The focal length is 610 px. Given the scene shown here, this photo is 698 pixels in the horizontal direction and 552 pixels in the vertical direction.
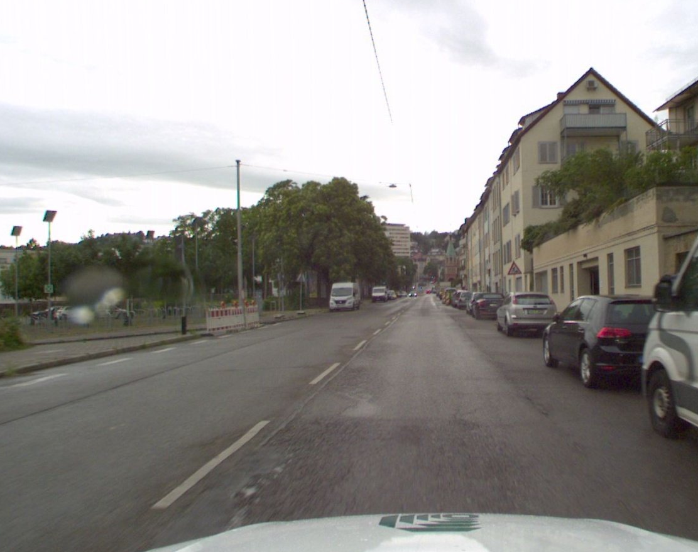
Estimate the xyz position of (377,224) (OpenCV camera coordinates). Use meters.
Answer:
(3.13, -4.83, 58.48)

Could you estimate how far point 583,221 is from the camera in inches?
997

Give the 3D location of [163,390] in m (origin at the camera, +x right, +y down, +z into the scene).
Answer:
(-2.92, 1.83, 10.30)

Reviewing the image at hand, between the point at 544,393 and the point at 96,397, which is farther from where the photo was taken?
the point at 96,397

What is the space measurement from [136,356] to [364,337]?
6.91 m

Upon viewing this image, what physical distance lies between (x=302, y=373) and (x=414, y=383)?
8.29ft

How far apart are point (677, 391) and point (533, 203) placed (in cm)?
4105

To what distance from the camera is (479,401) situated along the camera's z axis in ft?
26.2

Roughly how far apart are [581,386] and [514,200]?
39.8m

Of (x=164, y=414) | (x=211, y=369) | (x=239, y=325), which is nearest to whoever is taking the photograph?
(x=164, y=414)

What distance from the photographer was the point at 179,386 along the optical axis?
10.3 metres

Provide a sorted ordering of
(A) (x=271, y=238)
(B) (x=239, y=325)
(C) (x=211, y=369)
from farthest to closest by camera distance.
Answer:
1. (A) (x=271, y=238)
2. (B) (x=239, y=325)
3. (C) (x=211, y=369)

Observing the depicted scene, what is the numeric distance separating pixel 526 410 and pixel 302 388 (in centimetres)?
377

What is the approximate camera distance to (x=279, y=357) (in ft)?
48.3

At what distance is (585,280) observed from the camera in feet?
93.3

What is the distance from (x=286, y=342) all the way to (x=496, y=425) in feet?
42.4

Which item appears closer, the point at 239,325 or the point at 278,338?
the point at 278,338

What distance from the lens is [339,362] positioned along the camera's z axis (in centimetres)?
1312

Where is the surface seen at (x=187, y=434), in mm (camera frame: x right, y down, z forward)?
(-1703, 1704, 6892)

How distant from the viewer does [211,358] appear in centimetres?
1520

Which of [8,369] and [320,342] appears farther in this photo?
[320,342]

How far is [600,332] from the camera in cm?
885

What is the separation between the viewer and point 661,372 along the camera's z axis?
6029 millimetres
